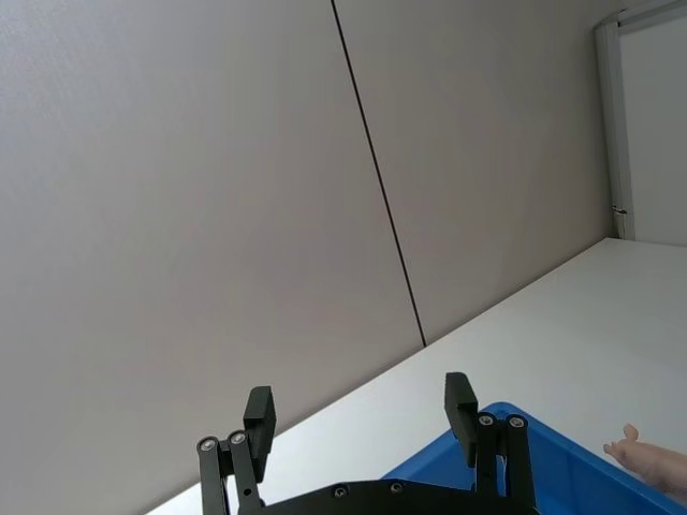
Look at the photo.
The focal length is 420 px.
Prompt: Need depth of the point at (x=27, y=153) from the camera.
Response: about 366 millimetres

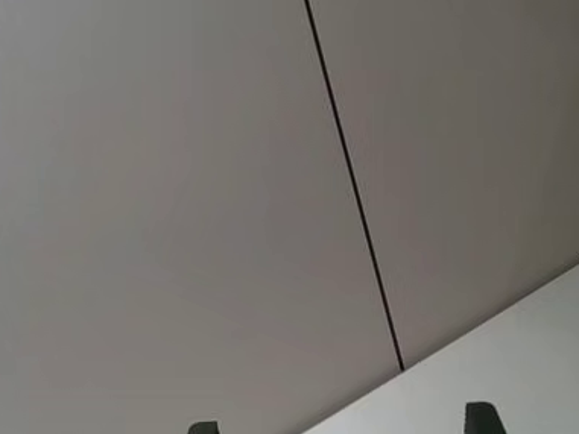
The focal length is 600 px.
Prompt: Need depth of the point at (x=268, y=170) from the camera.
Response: about 489 millimetres

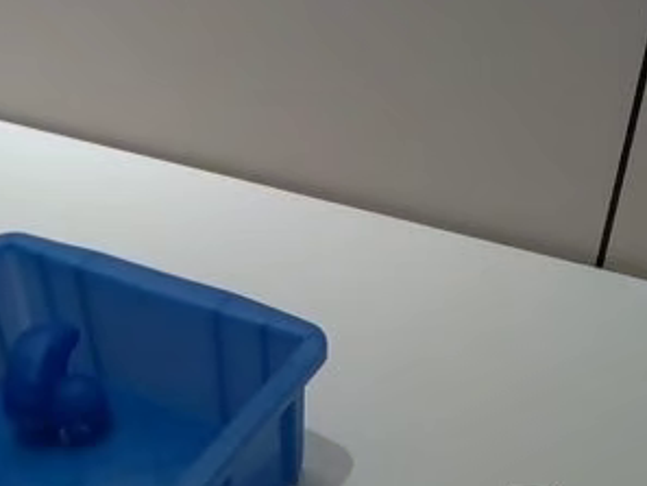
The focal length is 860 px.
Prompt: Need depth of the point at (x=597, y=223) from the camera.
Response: about 515 millimetres

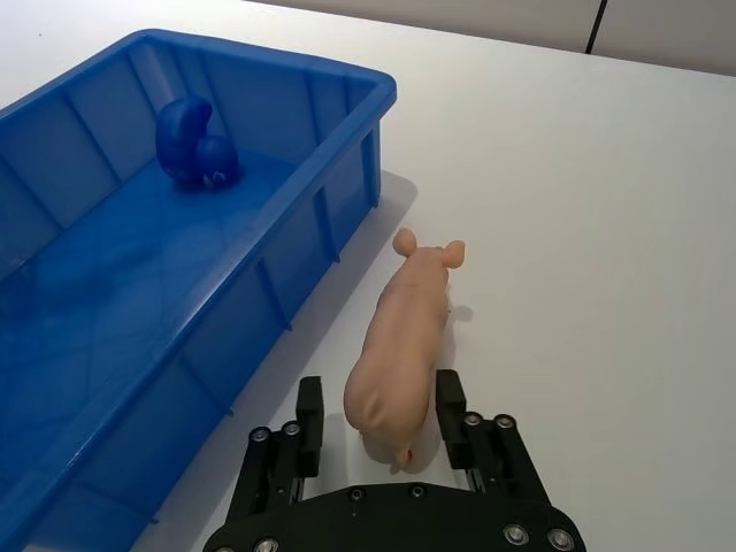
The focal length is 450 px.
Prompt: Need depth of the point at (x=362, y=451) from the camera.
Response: about 184 millimetres

